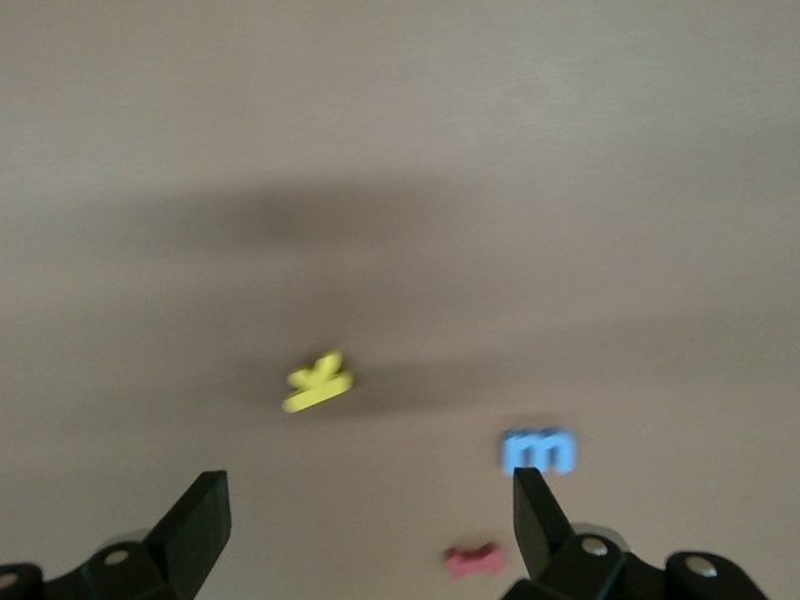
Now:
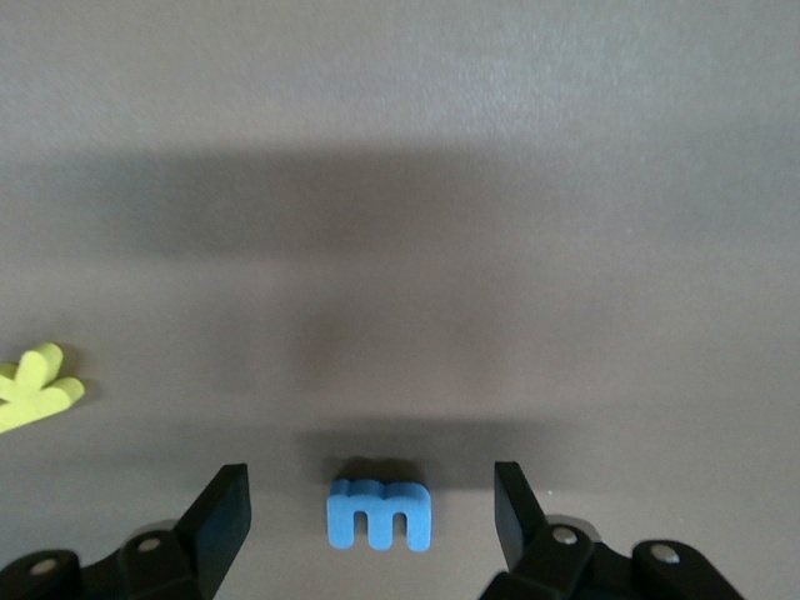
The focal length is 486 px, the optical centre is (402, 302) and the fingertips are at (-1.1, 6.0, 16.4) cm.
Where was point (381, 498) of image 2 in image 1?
[541, 438]
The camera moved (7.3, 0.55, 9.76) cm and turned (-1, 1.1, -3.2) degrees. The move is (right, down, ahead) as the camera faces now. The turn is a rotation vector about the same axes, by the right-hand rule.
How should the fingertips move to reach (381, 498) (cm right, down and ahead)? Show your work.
In image 1: (541, 438)
Lens distortion: small
With the camera's turn undone = (541, 438) rotated by (1, -1.1, 3.2) degrees = (523, 435)
Shift in x = 523 − 381 = 142 px
Pixels from centre = 523 − 402 = 121 px
Depth = (focal length × move right − pixels from centre × move ahead) / shift = (486 × 7.3 − 121 × 9.76) / 142 = (3547.8 − 1180.96) / 142 = 2366.84 / 142 = 16.7 cm
Right of the camera = (x − centre x) × depth / focal length = (381 − 402) × 16.7 / 486 = -0.7 cm
Down from the camera = (y − centre y) × depth / focal length = (498 − 302) × 16.7 / 486 = 6.7 cm
Offset = (right, down, depth) − fingertips = (-0.7, 6.7, 16.7) − (-1.1, 6.0, 16.4) = (0.4, 0.7, 0.3) cm
Between the fingers? yes
